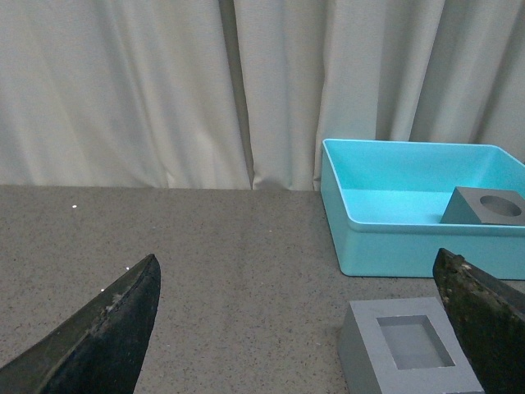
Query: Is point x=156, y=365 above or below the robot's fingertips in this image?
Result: below
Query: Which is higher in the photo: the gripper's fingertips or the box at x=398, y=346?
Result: the gripper's fingertips
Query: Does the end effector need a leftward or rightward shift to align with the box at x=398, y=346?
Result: right
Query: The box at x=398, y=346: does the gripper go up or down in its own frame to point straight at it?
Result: down
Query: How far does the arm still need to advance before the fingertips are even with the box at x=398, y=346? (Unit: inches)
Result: 4.4 inches
